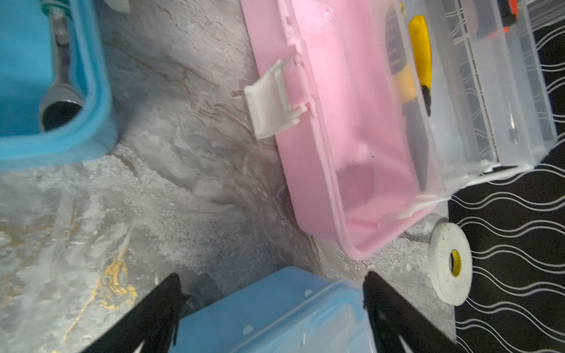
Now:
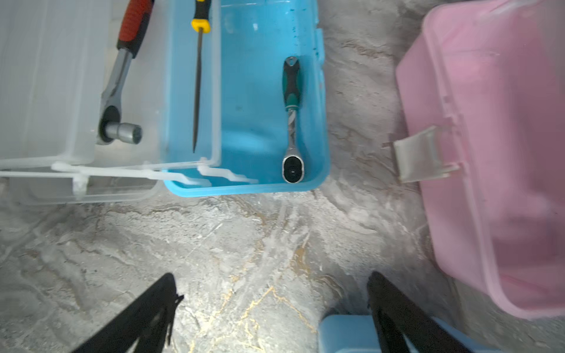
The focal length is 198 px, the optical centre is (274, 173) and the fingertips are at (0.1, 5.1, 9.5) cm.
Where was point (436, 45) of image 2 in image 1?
out of view
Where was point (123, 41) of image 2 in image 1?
out of view
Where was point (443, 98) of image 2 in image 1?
[286, 19]
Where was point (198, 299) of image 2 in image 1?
out of view
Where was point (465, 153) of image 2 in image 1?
[310, 88]
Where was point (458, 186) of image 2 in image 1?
[308, 130]
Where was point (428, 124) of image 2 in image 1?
[274, 60]
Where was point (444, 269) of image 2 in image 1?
[304, 228]
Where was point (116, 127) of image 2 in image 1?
out of view
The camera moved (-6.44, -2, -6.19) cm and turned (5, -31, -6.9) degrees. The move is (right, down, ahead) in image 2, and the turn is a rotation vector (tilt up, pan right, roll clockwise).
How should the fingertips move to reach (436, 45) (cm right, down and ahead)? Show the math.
Match in image 1: out of view, so can't triangulate
Estimated depth ≈ 19.3 cm
Right of the camera ≈ 15.8 cm
Down from the camera ≈ -11.7 cm
Offset = (right, down, depth) − fingertips = (15.8, -11.7, 19.3) − (0.1, 5.1, 9.5) = (15.7, -16.8, 9.8) cm
Between the fingers? no
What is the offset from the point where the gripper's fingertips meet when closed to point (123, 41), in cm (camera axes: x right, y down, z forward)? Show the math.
Match in image 1: out of view, so can't triangulate
Estimated depth ≈ 14.3 cm
Right of the camera ≈ -10.9 cm
Down from the camera ≈ -8.9 cm
Offset = (right, down, depth) − fingertips = (-10.9, -8.9, 14.3) − (0.1, 5.1, 9.5) = (-11.0, -14.0, 4.8) cm
Between the fingers? no
